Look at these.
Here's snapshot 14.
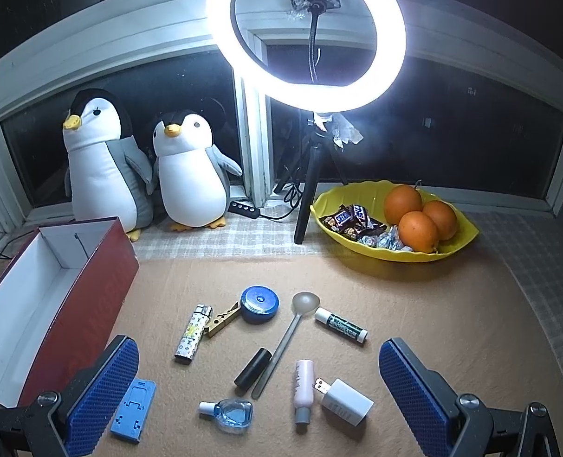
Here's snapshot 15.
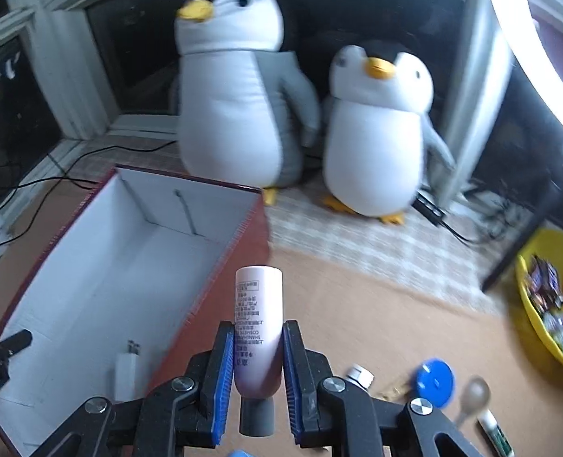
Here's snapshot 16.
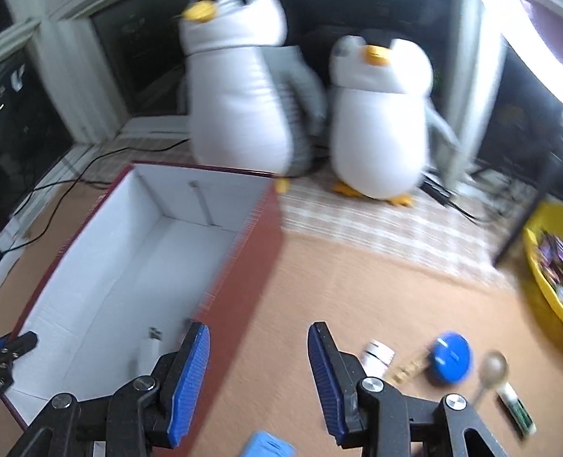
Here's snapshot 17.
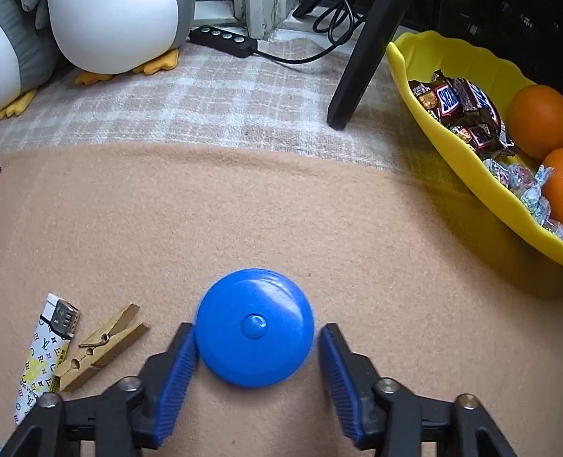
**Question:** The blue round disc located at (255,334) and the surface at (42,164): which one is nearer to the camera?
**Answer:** The blue round disc located at (255,334)

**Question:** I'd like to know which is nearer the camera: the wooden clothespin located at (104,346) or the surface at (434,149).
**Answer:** The wooden clothespin located at (104,346)

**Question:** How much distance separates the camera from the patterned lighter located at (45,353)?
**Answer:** 0.095 meters

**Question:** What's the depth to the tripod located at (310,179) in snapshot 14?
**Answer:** 0.451 meters

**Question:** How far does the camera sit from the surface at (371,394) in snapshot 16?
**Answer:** 0.069 meters

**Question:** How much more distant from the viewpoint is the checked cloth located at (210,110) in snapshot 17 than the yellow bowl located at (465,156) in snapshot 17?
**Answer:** 0.063 meters

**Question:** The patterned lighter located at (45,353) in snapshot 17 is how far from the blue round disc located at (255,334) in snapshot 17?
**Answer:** 0.108 meters

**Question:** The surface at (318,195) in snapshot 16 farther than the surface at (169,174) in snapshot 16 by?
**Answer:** 0.080 meters

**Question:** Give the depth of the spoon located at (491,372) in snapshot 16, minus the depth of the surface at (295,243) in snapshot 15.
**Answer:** -0.129 meters

